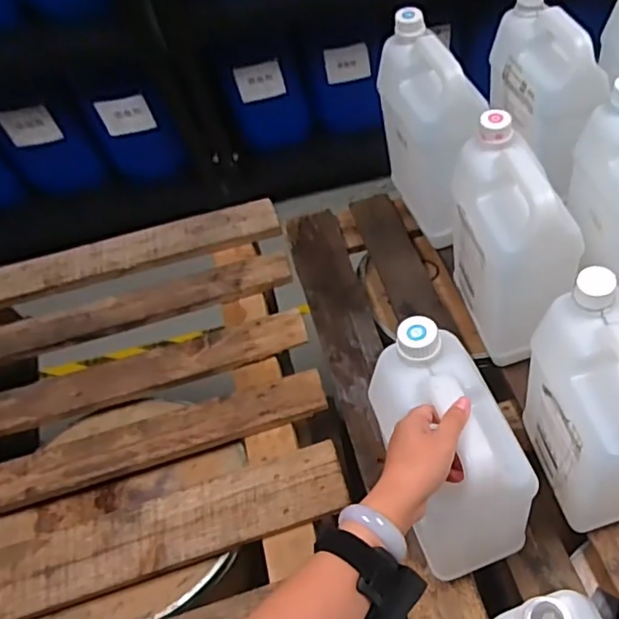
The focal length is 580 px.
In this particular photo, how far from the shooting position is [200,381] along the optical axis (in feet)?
3.340

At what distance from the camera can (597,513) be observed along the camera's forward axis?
0.600 m

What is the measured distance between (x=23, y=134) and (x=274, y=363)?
1564 millimetres

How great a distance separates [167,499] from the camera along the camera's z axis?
2.812 ft

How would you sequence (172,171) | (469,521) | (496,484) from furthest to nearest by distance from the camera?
(172,171) → (469,521) → (496,484)

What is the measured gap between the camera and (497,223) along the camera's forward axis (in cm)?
71.5

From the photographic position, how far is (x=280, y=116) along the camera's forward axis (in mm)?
2231

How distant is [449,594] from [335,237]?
69.2 cm

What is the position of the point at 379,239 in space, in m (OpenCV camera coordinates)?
(0.136, -0.119, 1.116)

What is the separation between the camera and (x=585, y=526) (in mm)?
627

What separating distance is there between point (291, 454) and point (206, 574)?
203mm

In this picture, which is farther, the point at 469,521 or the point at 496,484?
the point at 469,521

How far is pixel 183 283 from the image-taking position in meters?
1.146

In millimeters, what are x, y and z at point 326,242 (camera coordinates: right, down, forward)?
(41, -109, 1133)

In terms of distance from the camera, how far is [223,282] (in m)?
1.121

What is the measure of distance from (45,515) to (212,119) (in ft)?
5.089

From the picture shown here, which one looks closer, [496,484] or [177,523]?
[496,484]

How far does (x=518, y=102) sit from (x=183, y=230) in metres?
0.662

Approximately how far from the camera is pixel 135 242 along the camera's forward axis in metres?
1.253

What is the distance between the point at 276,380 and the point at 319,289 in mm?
187

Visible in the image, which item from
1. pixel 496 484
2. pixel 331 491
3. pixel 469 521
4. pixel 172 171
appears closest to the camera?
pixel 496 484

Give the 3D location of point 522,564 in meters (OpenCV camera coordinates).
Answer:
(0.263, 0.321, 0.644)
